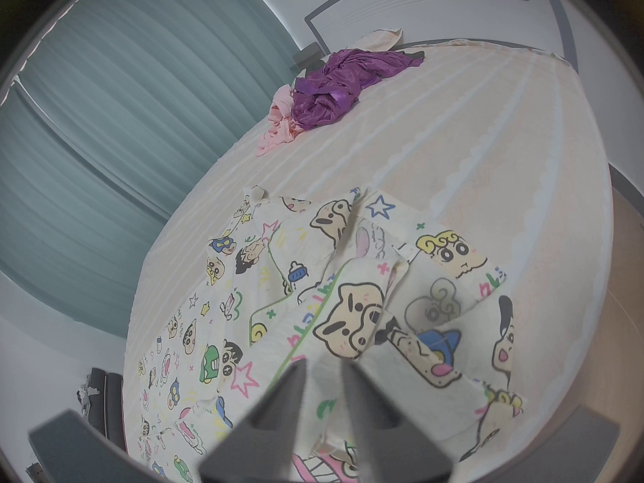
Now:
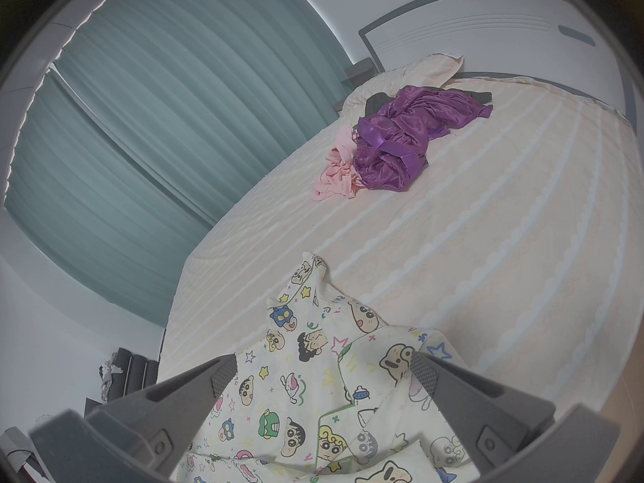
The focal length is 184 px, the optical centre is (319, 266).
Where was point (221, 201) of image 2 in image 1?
[175, 194]
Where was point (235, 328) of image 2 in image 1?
[182, 284]
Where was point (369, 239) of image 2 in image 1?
[304, 159]
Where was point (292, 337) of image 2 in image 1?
[231, 259]
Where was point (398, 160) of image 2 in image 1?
[329, 96]
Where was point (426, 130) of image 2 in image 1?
[359, 80]
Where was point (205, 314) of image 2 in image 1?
[159, 289]
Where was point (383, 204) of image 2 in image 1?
[318, 135]
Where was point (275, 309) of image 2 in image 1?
[215, 240]
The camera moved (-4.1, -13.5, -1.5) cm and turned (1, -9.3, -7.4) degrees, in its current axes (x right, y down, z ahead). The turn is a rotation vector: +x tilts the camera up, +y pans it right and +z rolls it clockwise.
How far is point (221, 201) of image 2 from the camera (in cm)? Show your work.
Match in image 1: (175, 194)
Lens distortion: too large to triangulate
Depth ~ 135.1 cm
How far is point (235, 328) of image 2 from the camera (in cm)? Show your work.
Match in image 1: (182, 284)
Lens distortion: too large to triangulate
Depth ~ 40.0 cm
